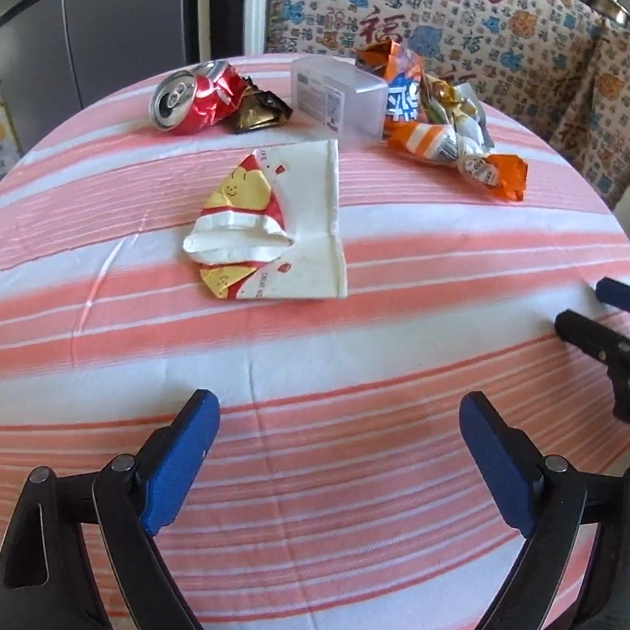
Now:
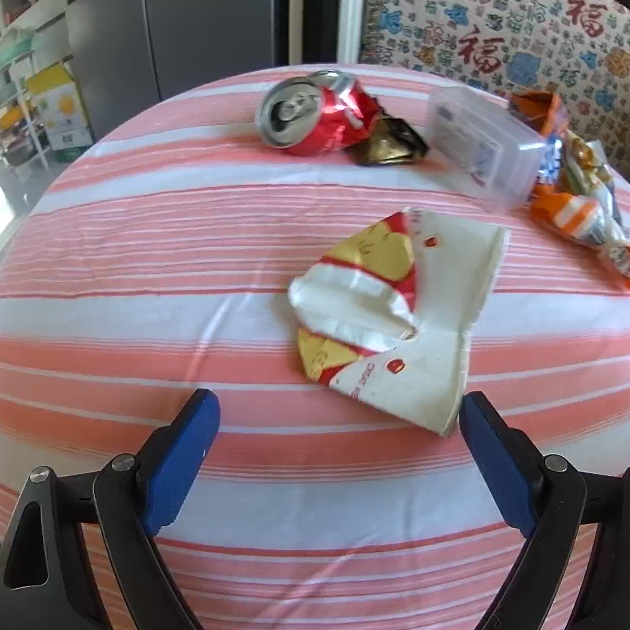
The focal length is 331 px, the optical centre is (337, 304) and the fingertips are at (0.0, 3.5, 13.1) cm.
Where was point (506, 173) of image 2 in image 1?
[351, 115]
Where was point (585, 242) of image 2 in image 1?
[440, 160]
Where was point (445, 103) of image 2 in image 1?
[301, 70]
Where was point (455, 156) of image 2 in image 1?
[315, 112]
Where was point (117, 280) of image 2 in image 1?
[44, 247]
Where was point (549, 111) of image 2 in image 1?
[390, 57]
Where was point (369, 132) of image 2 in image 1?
[237, 105]
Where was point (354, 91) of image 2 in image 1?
[226, 75]
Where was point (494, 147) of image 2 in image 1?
[338, 95]
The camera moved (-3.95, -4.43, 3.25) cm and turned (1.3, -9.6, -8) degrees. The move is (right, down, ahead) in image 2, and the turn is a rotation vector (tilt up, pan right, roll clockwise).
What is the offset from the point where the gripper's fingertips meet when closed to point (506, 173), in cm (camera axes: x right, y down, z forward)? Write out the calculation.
Match in image 1: (351, 115)
Lens distortion: too large to triangulate
Depth ≈ 17.2 cm
Right of the camera ≈ 10.3 cm
Down from the camera ≈ -8.0 cm
From the fingertips = (right, down, depth) - fingertips = (10.3, -8.0, 17.2) - (0.0, 3.5, 13.1) = (10.3, -11.5, 4.1) cm
Between the fingers? no
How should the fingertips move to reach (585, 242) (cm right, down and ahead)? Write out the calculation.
Match in image 1: (440, 160)
Lens distortion: noticeable, but triangulation still works here
Without the rotation = (440, 160) rotated by (-1.3, 9.6, 8) degrees = (524, 179)
Disparity in y = 179 - 242 = -63 px
Pixels from centre = 179 - 304 = -125 px
Depth = (focal length * move down - pixels from centre * move ahead) / disparity = (331 * (-4.43) - (-125) * 3.25) / (-63) = (-1466.33 - (-406.25)) / (-63) = -1060.08 / (-63) = 16.8 cm
Right of the camera ≈ 16.2 cm
Down from the camera ≈ -4.0 cm
From the fingertips = (right, down, depth) - fingertips = (16.2, -4.0, 16.8) - (0.0, 3.5, 13.1) = (16.2, -7.5, 3.7) cm
Between the fingers? no
